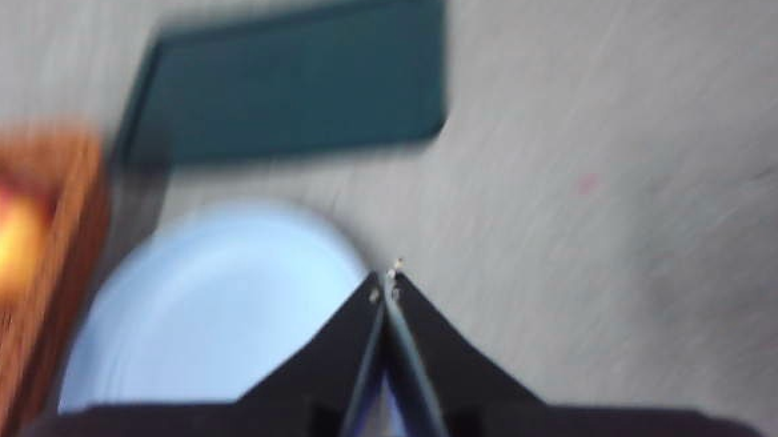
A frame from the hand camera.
Q1. Left or right: which way must the jaws travel to line up with the plate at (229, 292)?
A1. left

Q2. State the distance between the gripper fingertips and the basket weave. (Unit: centimeters)
A2. 31

Q3. how far is the plate off the gripper line vertically in the hand cam
(Unit: centimeters)
A3. down: 14

Q4. What is the depth gap between the gripper fingertips and the plate, along the approach direction only, in centimeters?
A4. 22

